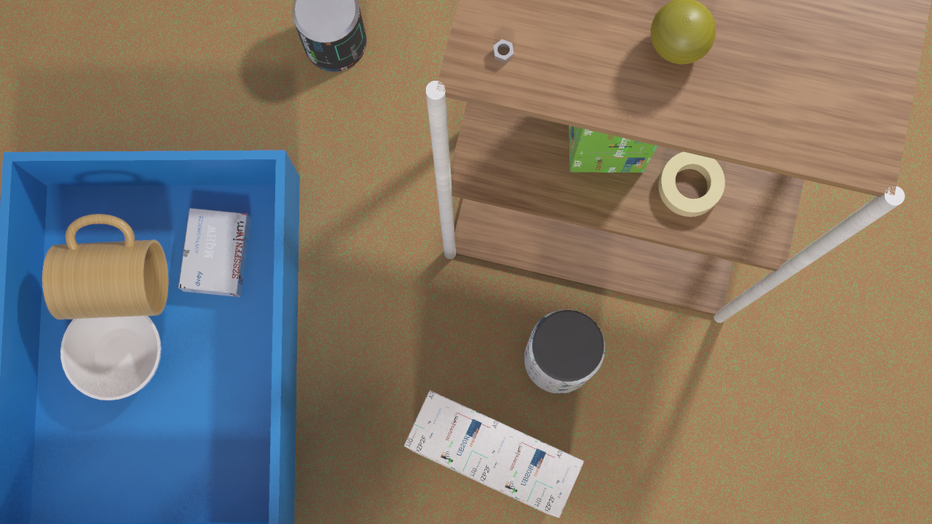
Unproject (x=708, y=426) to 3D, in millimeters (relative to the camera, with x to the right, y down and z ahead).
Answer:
(270, 184, 1457)

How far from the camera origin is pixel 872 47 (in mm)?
885

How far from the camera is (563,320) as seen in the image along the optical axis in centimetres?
133.2

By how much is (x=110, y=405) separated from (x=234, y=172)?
297mm

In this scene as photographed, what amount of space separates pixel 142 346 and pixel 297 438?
0.667ft

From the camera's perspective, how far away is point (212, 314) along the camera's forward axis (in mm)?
1478

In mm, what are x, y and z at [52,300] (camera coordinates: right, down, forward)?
(-432, 41, 1369)

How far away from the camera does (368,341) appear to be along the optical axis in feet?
4.840

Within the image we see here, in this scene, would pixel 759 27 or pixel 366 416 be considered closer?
pixel 759 27

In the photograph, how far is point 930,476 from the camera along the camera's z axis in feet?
4.748

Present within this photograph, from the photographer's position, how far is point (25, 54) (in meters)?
1.535

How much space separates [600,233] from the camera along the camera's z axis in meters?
1.485

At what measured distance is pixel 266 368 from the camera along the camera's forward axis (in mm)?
1467

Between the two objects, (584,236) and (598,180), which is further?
(584,236)

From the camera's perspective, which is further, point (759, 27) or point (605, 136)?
point (605, 136)

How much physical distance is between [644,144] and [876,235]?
1.713ft

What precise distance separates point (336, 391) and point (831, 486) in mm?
560

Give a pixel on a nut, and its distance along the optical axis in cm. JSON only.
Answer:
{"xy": [503, 44], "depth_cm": 88.2}
